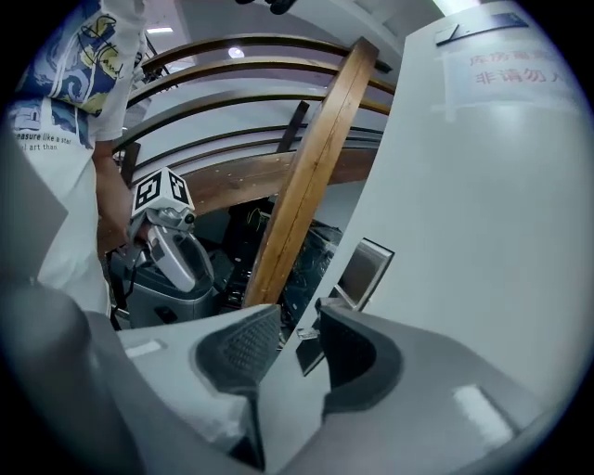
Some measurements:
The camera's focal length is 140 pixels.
Q: If you stretched a string from point (x=295, y=112) straight to point (x=406, y=316), how long would it be?
A: 85.7 inches
Q: Does the camera see point (x=406, y=316) from a shorter distance than point (x=331, y=110)? (yes/no)
A: yes
Q: depth of point (x=388, y=139)
A: 9.4 inches
Q: For this image, determine the depth of point (x=414, y=295).
A: 5.3 inches
Q: How far from the camera would you say point (x=295, y=112) is?
A: 58.0 inches
Q: What's the depth of point (x=252, y=193) in this frame?
A: 23.7 inches
Q: If I'm looking through this camera, how far away is point (x=401, y=129)?
A: 8.2 inches
